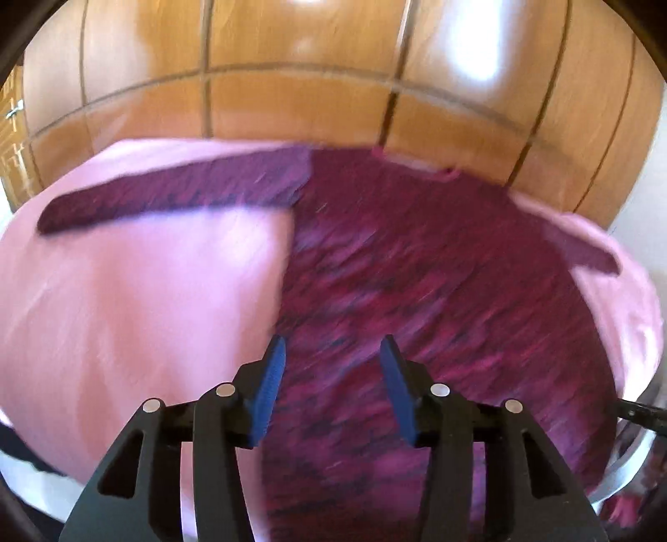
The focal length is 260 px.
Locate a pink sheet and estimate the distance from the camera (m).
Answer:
(137, 292), 0.178 m

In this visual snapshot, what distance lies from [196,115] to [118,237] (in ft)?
1.133

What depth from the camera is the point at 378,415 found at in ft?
0.486

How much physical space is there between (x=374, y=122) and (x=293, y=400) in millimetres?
507

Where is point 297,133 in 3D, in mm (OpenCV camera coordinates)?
(-72, -289, 463)

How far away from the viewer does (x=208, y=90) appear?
0.361 meters

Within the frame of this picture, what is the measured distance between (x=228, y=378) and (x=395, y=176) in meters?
0.320

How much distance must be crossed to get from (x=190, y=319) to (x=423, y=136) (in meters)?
0.542

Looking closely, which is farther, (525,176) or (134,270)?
(525,176)

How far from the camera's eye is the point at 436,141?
1.568 ft

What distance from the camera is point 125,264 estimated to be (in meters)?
0.191

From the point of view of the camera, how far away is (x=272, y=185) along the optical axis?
0.286 m

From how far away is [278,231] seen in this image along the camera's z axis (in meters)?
0.252

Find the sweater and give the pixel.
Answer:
[417, 266]

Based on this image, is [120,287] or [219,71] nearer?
[120,287]

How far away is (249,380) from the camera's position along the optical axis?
0.085 m

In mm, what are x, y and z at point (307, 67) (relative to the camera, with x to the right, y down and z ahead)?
(-46, -383, 356)

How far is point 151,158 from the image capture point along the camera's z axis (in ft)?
1.097

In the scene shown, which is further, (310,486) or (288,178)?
(288,178)
